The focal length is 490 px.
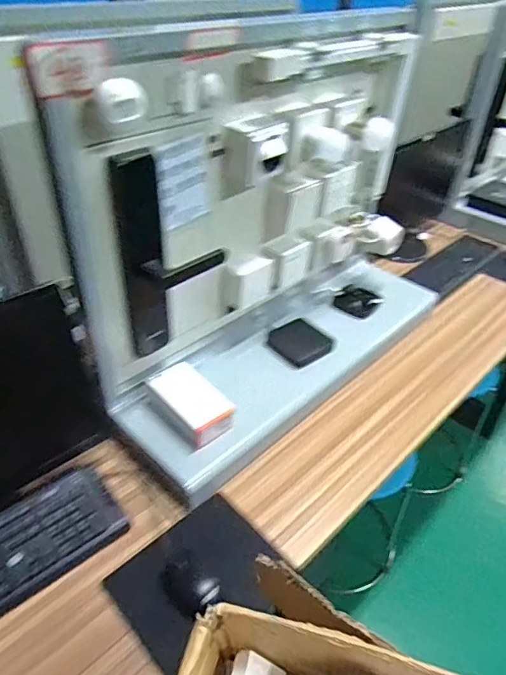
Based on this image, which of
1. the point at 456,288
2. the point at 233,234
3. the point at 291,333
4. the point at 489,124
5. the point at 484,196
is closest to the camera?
the point at 233,234

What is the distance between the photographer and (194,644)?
466 mm

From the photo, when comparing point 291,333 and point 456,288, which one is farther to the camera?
point 456,288

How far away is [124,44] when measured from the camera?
627 millimetres

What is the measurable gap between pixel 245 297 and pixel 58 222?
41.5 centimetres

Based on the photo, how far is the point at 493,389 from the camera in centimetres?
157.0

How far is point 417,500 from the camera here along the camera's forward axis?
1.83m

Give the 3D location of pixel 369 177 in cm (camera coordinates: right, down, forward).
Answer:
(27.9, -38.6, 117.7)

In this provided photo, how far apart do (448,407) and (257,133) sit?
68.8 cm

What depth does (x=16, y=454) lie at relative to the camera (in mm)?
997

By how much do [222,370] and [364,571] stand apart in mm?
948

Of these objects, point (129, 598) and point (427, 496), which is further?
point (427, 496)

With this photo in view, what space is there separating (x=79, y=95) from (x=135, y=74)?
9.0 centimetres

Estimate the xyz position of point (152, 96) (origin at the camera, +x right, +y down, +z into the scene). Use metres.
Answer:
(-0.145, -0.345, 0.703)

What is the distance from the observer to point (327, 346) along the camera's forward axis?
1.09 m

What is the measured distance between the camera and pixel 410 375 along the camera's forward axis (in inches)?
45.06

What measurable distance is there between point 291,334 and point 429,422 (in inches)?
13.67

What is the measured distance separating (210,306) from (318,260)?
301 millimetres

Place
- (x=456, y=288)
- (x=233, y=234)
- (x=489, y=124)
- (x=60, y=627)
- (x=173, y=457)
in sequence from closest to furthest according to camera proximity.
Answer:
1. (x=60, y=627)
2. (x=173, y=457)
3. (x=233, y=234)
4. (x=456, y=288)
5. (x=489, y=124)

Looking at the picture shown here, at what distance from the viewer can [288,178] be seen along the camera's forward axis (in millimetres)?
1040

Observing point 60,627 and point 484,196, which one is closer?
point 60,627

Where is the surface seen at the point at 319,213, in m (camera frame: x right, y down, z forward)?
(0.146, -0.274, 1.080)

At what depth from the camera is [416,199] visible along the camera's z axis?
1730 millimetres
